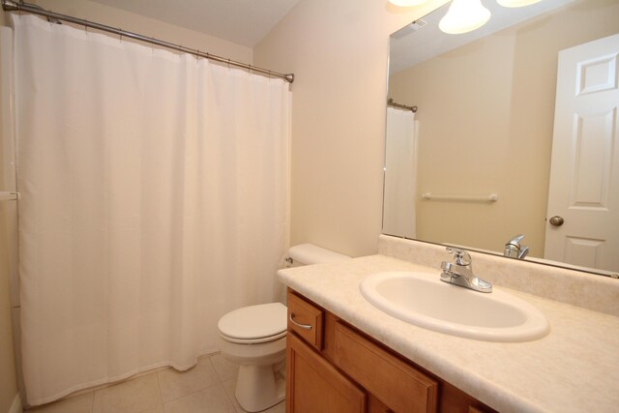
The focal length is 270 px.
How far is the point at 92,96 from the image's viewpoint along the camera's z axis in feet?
4.59

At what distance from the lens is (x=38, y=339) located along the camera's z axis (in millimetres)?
1335

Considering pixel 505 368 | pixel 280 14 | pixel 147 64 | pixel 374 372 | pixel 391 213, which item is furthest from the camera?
pixel 280 14

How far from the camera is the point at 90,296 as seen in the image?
1.45 meters

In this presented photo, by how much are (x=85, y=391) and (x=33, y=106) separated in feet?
4.98

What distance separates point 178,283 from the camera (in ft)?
5.39

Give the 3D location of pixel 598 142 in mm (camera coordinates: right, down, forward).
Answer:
(809, -179, 745)

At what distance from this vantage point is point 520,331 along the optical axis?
0.58m

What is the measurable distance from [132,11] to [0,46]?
3.50 ft

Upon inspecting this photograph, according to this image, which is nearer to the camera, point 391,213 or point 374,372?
point 374,372

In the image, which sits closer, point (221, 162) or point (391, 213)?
point (391, 213)

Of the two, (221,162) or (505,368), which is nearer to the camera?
(505,368)

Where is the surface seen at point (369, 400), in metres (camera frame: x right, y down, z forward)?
(0.16, 0.50, 0.69)

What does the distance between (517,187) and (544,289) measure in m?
0.33

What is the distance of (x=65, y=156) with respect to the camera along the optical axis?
1351mm

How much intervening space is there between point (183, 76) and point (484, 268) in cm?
181

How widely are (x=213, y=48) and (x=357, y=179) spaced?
6.12 ft

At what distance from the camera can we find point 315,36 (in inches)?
67.0

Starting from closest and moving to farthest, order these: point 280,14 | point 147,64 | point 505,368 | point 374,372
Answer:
1. point 505,368
2. point 374,372
3. point 147,64
4. point 280,14

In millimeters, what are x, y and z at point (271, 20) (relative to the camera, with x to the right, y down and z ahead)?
(-296, -1441, 2062)

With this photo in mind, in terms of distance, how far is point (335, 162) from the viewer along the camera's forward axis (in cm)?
158

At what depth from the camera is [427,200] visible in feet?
3.86

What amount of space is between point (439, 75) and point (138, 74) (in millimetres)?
1565
